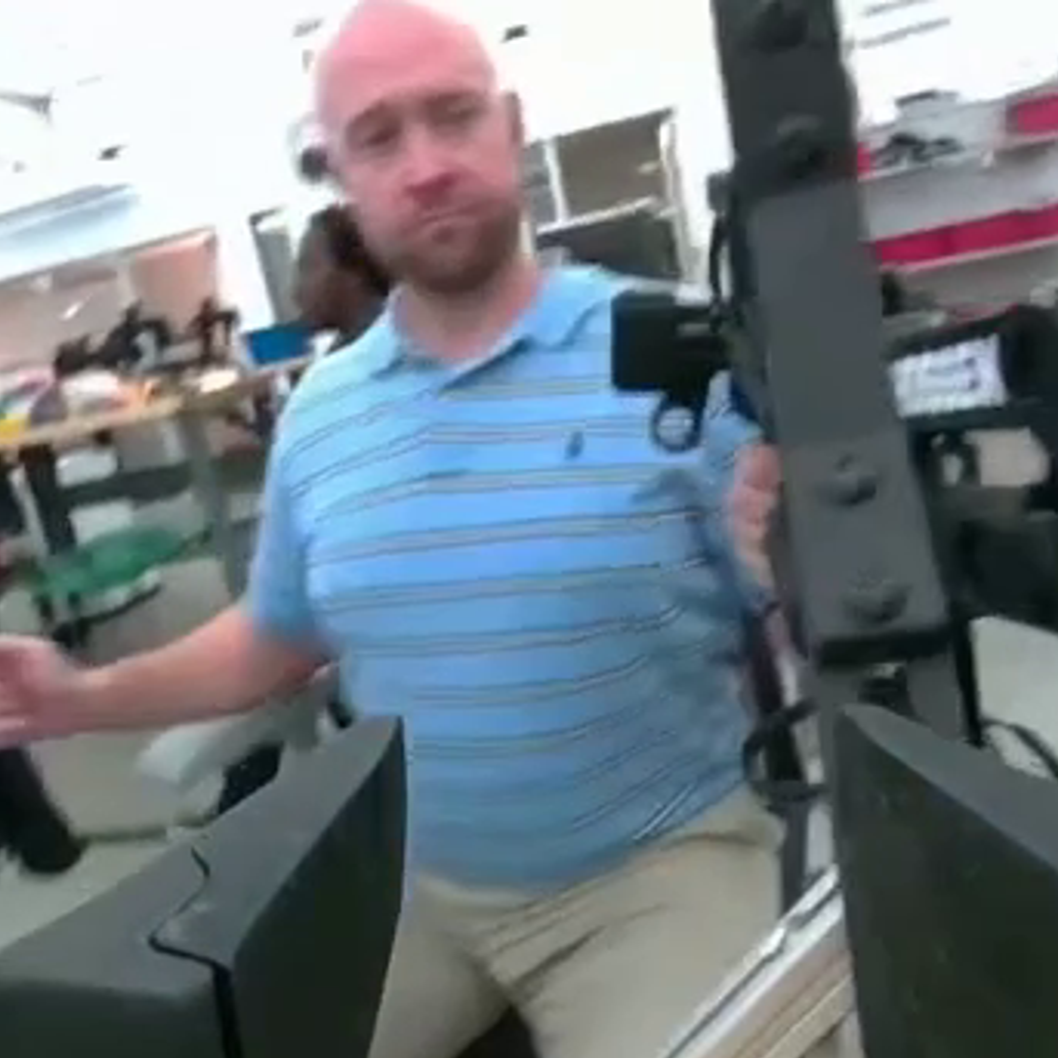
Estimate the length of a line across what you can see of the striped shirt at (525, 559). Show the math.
Physical size ≈ 46.8 cm
Edge pixels: (374, 326), (690, 815)
Apparent size = √((690 - 374)² + (815 - 326)²) = 582 px
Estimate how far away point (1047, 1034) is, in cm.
7.0
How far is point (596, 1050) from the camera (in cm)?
72.4
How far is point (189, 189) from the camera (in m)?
4.99
